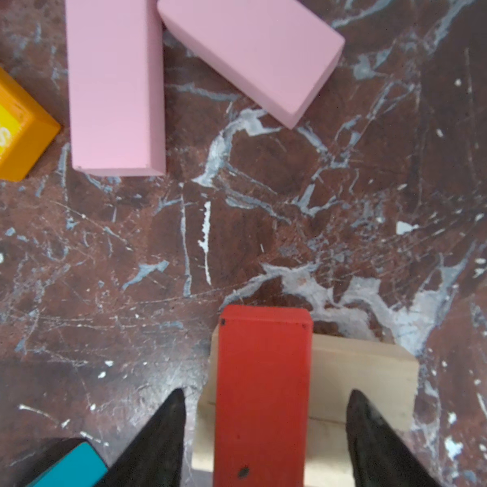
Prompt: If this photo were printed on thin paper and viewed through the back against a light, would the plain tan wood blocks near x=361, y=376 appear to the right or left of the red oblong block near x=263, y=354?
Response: left

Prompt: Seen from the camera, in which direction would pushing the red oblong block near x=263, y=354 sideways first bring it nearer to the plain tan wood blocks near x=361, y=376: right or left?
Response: right

